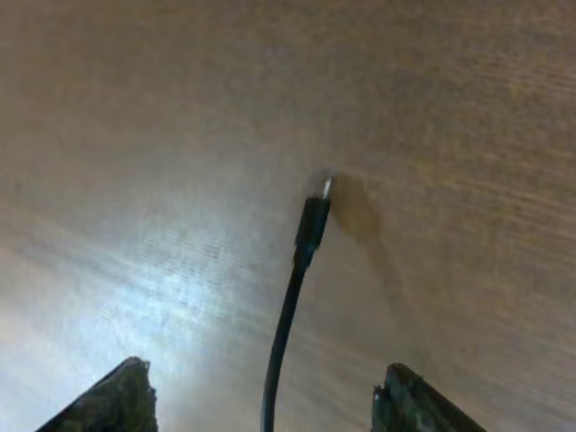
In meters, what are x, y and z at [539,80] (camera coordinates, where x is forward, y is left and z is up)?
(0.132, -0.071, 0.038)

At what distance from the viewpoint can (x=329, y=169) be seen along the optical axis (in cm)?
17.0

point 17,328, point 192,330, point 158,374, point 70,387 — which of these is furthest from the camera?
point 17,328

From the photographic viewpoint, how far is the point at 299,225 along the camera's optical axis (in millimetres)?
168

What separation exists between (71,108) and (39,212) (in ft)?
0.242

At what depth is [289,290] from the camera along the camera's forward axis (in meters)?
0.170

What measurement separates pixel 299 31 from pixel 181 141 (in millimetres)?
72

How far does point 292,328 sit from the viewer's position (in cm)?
19.2

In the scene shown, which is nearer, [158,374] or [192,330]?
[192,330]

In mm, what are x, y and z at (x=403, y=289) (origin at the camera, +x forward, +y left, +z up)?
(164, -40, -26)

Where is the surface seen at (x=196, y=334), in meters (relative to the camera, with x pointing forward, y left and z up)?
(0.221, 0.044, -0.057)

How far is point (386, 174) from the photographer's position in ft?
0.524

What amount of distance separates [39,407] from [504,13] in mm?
361

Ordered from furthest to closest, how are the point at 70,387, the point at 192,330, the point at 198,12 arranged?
the point at 70,387, the point at 192,330, the point at 198,12

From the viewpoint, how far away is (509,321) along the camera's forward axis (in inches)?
5.83

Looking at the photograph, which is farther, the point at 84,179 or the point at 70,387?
the point at 70,387

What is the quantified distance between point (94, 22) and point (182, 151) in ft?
0.267

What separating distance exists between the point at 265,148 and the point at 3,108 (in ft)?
0.626

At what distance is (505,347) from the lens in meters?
0.150

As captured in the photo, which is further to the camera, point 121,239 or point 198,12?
point 121,239

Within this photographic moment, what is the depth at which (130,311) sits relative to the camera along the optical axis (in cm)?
24.5

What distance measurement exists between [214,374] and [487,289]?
0.133m

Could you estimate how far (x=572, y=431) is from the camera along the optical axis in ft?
0.475
